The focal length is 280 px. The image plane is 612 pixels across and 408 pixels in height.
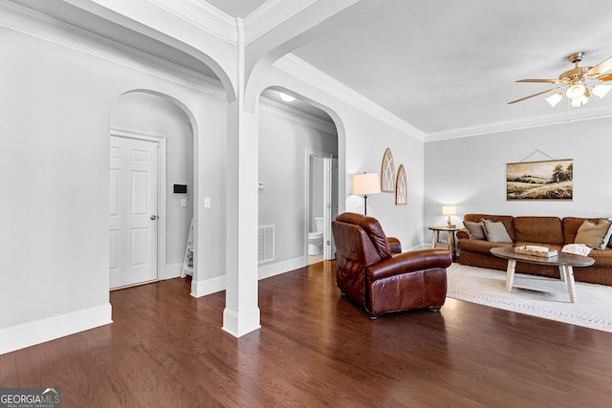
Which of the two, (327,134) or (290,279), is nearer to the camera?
(290,279)

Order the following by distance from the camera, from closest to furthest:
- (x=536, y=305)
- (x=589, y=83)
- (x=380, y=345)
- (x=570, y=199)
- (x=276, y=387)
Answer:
(x=276, y=387) → (x=380, y=345) → (x=536, y=305) → (x=589, y=83) → (x=570, y=199)

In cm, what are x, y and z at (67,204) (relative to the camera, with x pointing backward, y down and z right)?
(-238, 1, -199)

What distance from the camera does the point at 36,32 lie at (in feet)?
7.27

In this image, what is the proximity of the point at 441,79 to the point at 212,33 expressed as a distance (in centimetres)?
279

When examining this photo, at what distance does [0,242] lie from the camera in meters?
2.08

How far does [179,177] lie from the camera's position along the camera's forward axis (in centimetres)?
402

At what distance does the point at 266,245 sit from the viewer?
13.6ft

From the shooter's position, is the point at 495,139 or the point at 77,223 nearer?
the point at 77,223

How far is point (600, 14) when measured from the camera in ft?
7.54

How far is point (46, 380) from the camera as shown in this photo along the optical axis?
1.76 metres

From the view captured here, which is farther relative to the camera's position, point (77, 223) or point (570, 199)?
point (570, 199)

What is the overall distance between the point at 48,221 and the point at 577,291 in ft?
18.2

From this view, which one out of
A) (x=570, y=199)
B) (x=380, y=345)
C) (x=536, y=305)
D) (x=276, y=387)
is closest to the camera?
(x=276, y=387)

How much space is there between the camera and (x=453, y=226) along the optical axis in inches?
221

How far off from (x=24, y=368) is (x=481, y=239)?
19.0ft

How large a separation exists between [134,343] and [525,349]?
297cm

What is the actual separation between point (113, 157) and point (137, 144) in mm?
321

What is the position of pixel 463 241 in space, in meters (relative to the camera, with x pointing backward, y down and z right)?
(-4.80, 0.63, 2.65)

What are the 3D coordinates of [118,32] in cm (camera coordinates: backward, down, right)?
(-241, -146, -159)

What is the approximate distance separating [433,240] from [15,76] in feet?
20.3

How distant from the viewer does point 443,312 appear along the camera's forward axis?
2.83 m

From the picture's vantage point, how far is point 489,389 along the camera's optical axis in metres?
1.68
